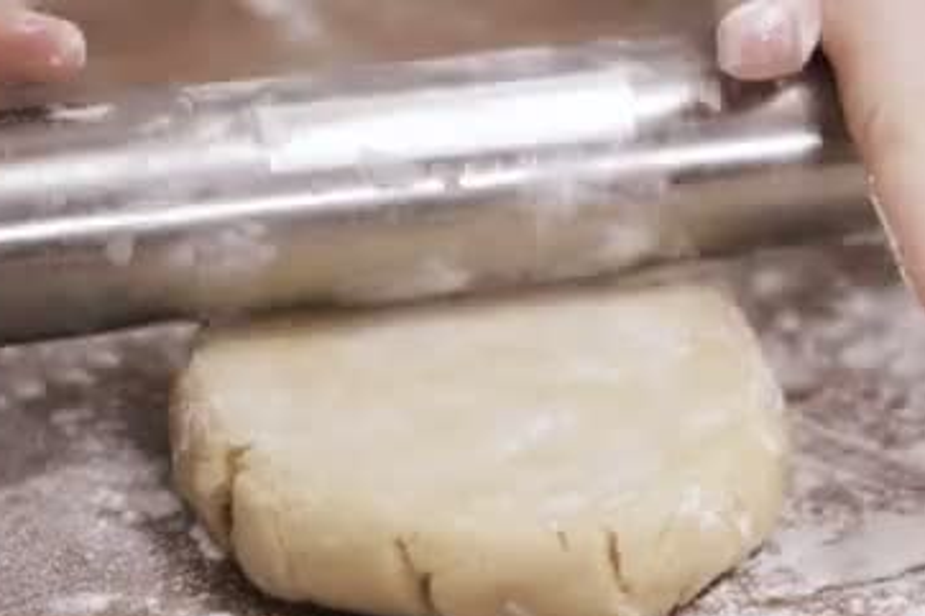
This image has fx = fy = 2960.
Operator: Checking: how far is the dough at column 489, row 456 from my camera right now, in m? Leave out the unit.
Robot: 0.498
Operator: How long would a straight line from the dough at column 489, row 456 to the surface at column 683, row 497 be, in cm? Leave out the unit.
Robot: 3.4
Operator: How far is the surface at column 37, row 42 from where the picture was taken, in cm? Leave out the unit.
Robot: 52.4
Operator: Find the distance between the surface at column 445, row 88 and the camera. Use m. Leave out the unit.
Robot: 0.527
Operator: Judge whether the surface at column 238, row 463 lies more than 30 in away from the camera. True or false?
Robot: false
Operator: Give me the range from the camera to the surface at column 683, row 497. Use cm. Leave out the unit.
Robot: 49.3
